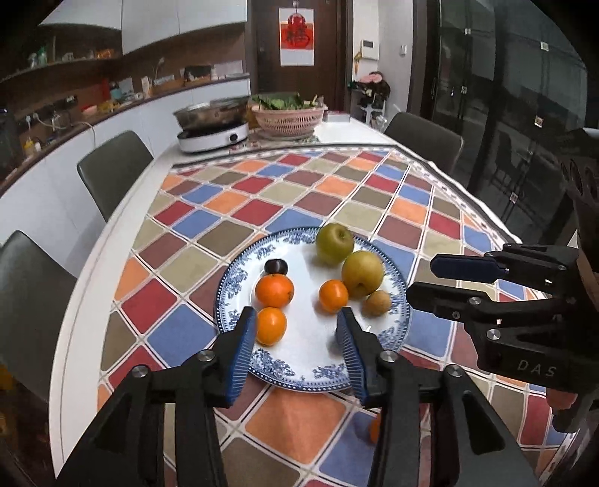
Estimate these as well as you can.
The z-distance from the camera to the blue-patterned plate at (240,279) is 10.4 in.
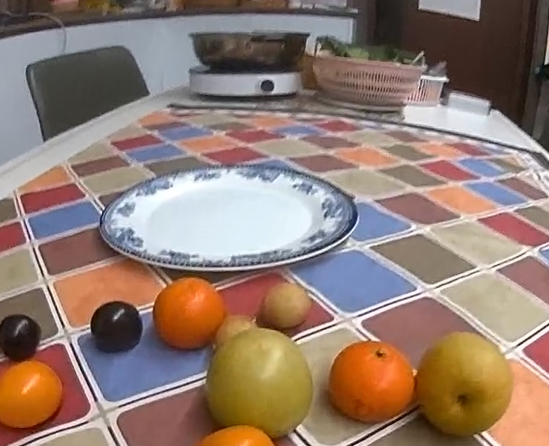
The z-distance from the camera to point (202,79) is 36.7 in.
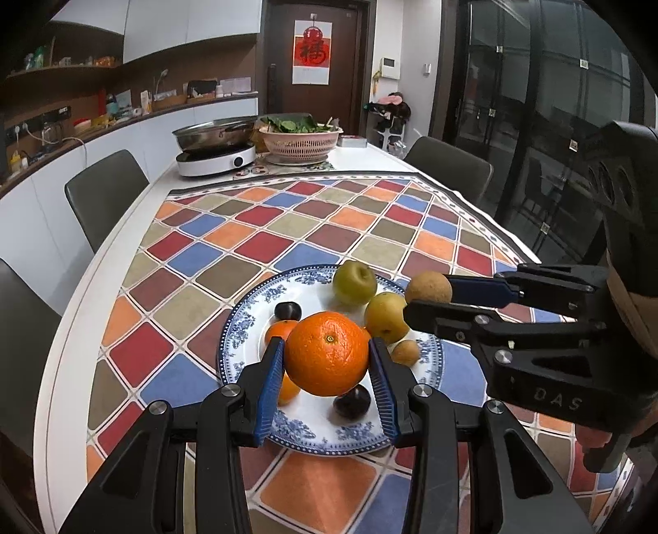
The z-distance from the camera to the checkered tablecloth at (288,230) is 15.6 in.
